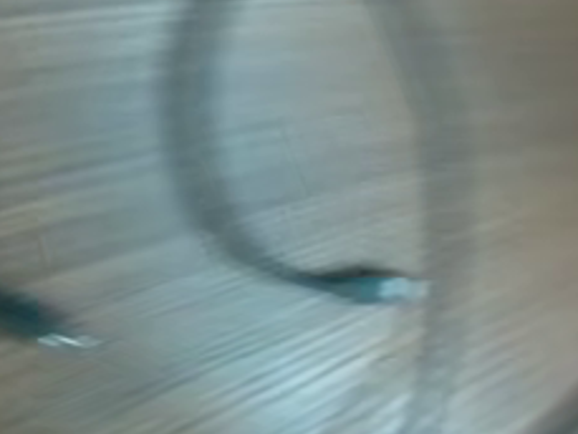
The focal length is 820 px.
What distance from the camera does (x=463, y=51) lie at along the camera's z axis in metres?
0.316

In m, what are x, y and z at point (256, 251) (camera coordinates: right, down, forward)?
(-0.011, 0.011, 0.256)

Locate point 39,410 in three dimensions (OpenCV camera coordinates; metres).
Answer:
(-0.066, 0.051, 0.208)

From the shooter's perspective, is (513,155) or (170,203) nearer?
(170,203)

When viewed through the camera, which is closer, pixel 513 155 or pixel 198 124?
pixel 198 124

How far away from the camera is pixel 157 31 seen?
0.218 metres

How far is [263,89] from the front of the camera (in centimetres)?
24.8

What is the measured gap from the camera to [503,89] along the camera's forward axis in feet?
1.115

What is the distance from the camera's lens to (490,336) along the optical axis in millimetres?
365

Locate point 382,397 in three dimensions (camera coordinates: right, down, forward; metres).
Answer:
(0.034, 0.069, 0.315)

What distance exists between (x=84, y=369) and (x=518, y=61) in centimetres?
22.0

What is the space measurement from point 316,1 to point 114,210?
0.310ft

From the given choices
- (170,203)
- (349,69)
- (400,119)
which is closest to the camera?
(170,203)

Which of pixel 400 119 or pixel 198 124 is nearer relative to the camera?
pixel 198 124

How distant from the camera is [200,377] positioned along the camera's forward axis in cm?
24.7

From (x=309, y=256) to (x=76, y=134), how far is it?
9.7 cm

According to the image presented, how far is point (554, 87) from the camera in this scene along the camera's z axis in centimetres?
36.8

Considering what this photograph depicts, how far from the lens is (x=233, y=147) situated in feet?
0.798

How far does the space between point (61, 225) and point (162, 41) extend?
56 mm

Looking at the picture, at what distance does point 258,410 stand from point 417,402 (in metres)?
0.090

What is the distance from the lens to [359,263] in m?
0.293

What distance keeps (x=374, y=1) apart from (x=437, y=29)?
3.7 centimetres

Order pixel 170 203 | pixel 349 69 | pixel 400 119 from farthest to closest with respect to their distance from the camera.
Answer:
1. pixel 400 119
2. pixel 349 69
3. pixel 170 203
